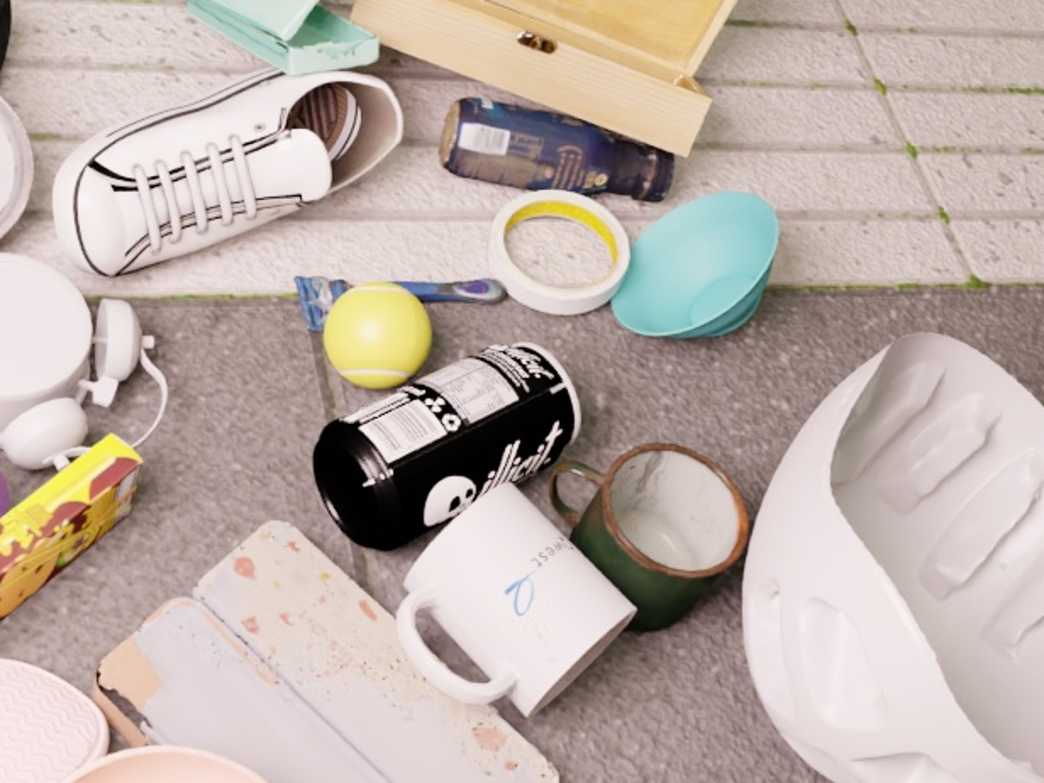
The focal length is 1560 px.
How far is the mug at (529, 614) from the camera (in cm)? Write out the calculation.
Edges: (430, 541), (571, 683)
Actual size ≈ 10.8 cm
Size in the image = √((571 - 430)² + (683 - 541)²) = 200 px
Depth = focal length · actual size / size in the image = 1560 · 10.8 / 200 = 84.2 cm
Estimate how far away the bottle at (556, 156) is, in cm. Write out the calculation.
Edges: (442, 132), (672, 177)
Actual size ≈ 16.2 cm
Size in the image = √((672 - 442)² + (177 - 132)²) = 234 px
Depth = focal length · actual size / size in the image = 1560 · 16.2 / 234 = 108.0 cm
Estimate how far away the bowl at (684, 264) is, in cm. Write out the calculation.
Edges: (618, 321), (773, 209)
Actual size ≈ 12.6 cm
Size in the image = √((773 - 618)² + (321 - 209)²) = 191 px
Depth = focal length · actual size / size in the image = 1560 · 12.6 / 191 = 102.9 cm
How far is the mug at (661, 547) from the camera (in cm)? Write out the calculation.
Edges: (568, 459), (679, 620)
Actual size ≈ 11.2 cm
Size in the image = √((679 - 568)² + (620 - 459)²) = 196 px
Depth = focal length · actual size / size in the image = 1560 · 11.2 / 196 = 89.1 cm
